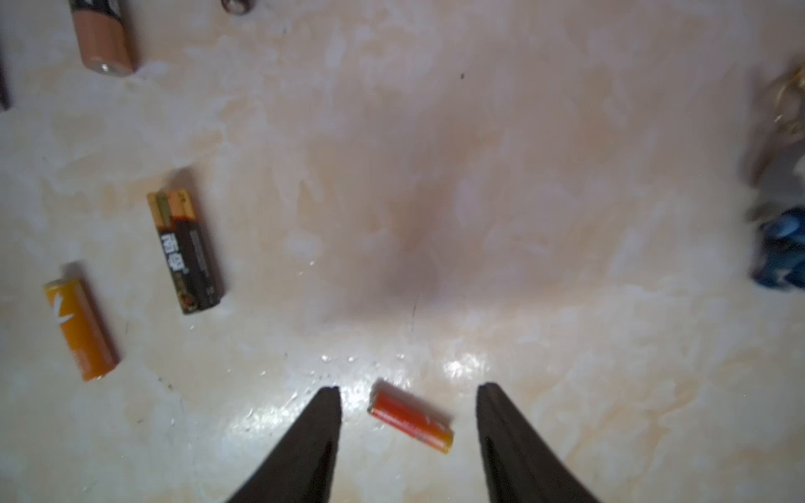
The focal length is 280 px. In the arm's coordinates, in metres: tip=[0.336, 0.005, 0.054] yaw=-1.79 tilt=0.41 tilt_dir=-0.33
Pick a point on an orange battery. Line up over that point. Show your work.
Orange battery: at (395, 413)
Spot straight below the gripper: (402, 352)
Offset right in the picture ≈ -0.003 m
Offset up in the picture ≈ -0.026 m
Picture right, in the arm's axes = (cos(yaw), sin(yaw)) = (cos(-1.79), sin(-1.79)) = (-0.217, -0.976)
Picture up, in the arm's axes = (-sin(yaw), cos(yaw)) = (0.976, -0.217)
Move = offset right · picture right + offset up · picture up = -0.003 · (-0.217, -0.976) + (-0.026) · (0.976, -0.217) = (-0.025, 0.009) m
New position = tip + move = (0.336, 0.005) + (-0.025, 0.009) = (0.311, 0.014) m
Length of the move = √((-0.025)² + 0.009²) = 0.027 m
Lined up to begin with (within 0.02 m)? 0.027 ≥ 0.02, so no
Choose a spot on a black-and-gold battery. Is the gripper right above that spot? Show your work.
Black-and-gold battery: at (172, 210)
Spot straight below the gripper: (402, 352)
Offset right in the picture ≈ -0.097 m
Offset up in the picture ≈ 0.063 m
Picture right, in the arm's axes = (cos(yaw), sin(yaw)) = (cos(-1.79), sin(-1.79)) = (-0.217, -0.976)
Picture up, in the arm's axes = (-sin(yaw), cos(yaw)) = (0.976, -0.217)
Move = offset right · picture right + offset up · picture up = -0.097 · (-0.217, -0.976) + 0.063 · (0.976, -0.217) = (0.083, 0.081) m
New position = tip + move = (0.336, 0.005) + (0.083, 0.081) = (0.419, 0.086) m
Length of the move = √(0.083² + 0.081²) = 0.116 m
Lined up (within 0.02 m)? 0.116 ≥ 0.02, so no
